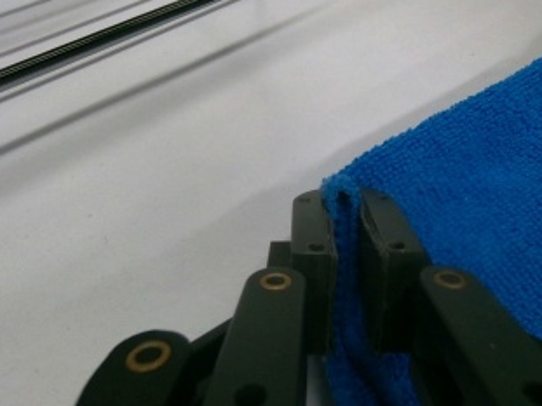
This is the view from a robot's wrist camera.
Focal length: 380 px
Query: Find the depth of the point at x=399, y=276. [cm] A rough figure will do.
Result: 7
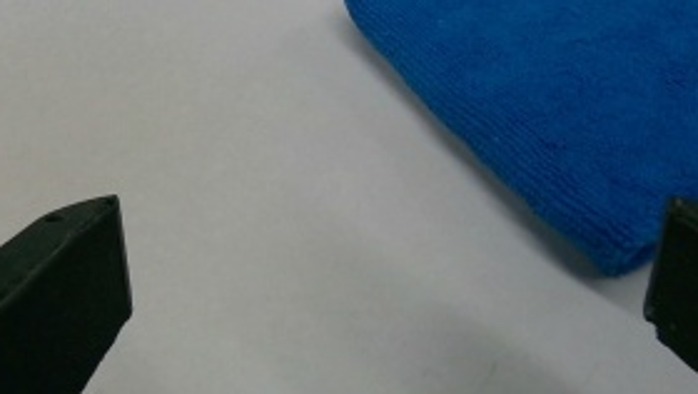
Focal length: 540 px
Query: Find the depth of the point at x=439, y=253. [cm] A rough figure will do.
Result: 16
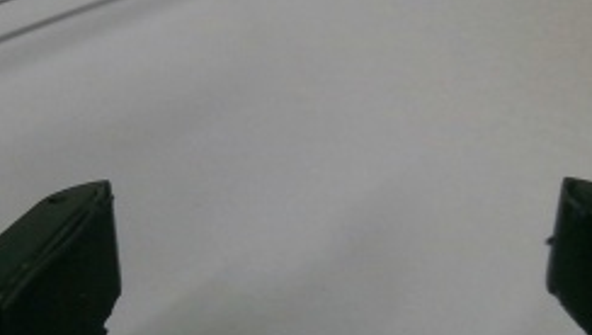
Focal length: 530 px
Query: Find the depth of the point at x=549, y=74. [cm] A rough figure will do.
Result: 21
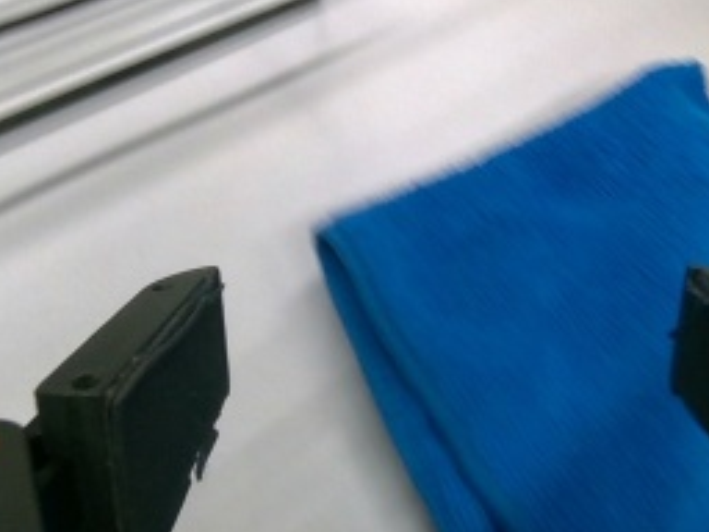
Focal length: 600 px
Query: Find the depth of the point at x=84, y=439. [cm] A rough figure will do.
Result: 7
